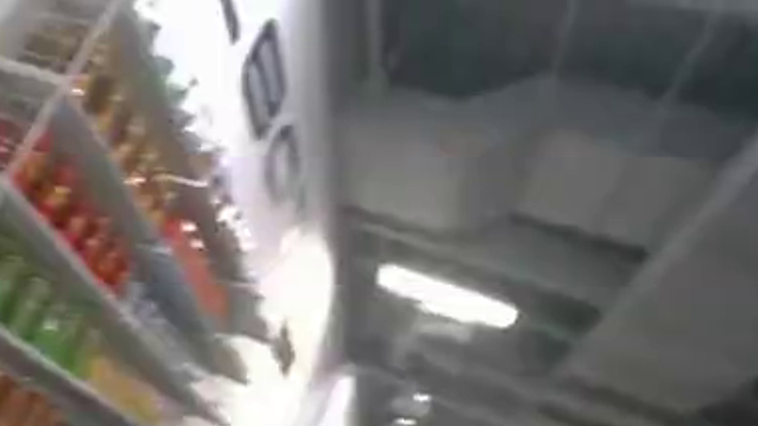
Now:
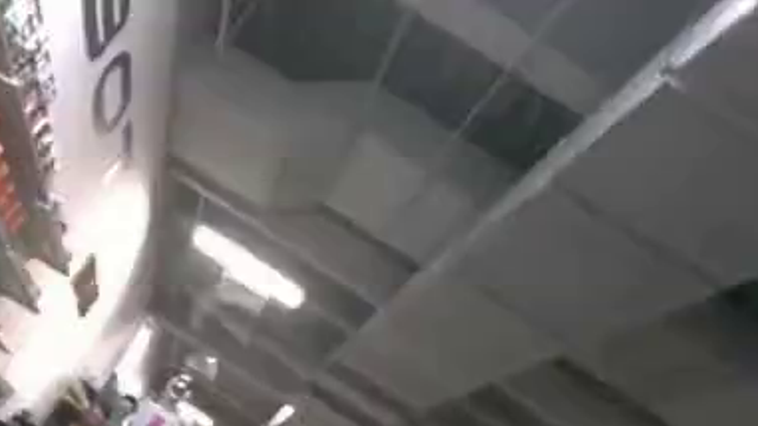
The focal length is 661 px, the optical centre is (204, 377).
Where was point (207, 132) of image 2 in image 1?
[378, 174]
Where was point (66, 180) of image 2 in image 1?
[253, 256]
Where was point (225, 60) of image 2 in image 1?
[383, 100]
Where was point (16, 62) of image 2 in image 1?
[200, 166]
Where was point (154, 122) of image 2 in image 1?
[324, 180]
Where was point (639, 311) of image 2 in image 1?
out of view
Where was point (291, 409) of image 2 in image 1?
out of view
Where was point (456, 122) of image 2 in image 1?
[662, 85]
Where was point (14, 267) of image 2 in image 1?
[222, 347]
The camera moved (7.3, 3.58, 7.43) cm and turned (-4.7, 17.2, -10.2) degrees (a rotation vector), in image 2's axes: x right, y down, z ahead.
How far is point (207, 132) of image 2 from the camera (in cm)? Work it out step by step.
Same point in image 1: (378, 174)
Lens distortion: small
With the camera's turn undone = (378, 174) rotated by (4.7, -17.2, 10.2) degrees = (216, 139)
Disparity in x = 216 - 207 = 9 px, too small to triangulate
Depth ≈ 535.2 cm
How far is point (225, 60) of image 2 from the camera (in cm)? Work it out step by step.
Same point in image 1: (383, 100)
Lens distortion: small
With the camera's turn undone = (383, 100) rotated by (4.7, -17.2, 10.2) degrees = (234, 67)
Disparity in x = 234 - 225 = 9 px, too small to triangulate
Depth ≈ 479.4 cm
